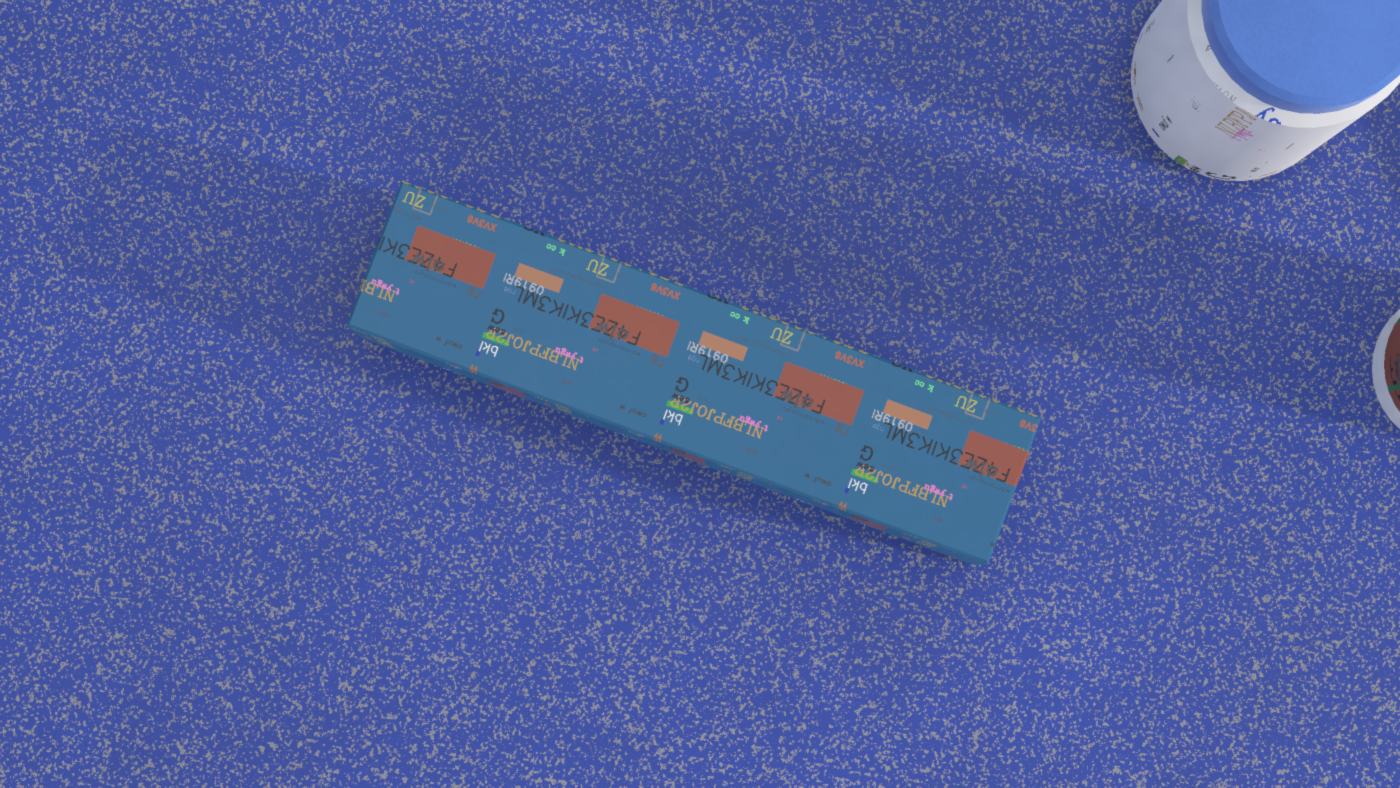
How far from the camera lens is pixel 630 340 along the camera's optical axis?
0.81 metres

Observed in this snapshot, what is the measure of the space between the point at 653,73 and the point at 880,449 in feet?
0.45

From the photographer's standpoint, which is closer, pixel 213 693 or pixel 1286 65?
pixel 1286 65

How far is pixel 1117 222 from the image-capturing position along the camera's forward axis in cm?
85.2

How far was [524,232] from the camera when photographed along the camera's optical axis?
0.81 m

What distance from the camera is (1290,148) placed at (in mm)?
787

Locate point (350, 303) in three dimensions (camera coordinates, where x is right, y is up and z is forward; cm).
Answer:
(-10.4, 2.7, 85.0)

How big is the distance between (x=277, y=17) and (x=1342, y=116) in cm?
31.6

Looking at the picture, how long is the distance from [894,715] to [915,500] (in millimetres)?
74

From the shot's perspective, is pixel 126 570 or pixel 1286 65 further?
pixel 126 570

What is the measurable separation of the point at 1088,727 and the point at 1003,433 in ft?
0.32

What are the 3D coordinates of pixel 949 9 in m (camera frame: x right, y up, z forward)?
(0.075, 0.115, 0.857)

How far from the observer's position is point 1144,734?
84.2 cm

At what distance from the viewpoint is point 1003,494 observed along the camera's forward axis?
2.648ft

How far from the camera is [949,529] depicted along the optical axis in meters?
0.81

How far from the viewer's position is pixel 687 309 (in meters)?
0.81

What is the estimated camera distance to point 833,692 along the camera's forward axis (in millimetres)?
842

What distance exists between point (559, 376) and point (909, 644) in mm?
133

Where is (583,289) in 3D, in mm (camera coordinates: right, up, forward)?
(-33, 30, 811)

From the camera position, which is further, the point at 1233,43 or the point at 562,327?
the point at 562,327

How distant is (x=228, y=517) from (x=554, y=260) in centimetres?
12.8
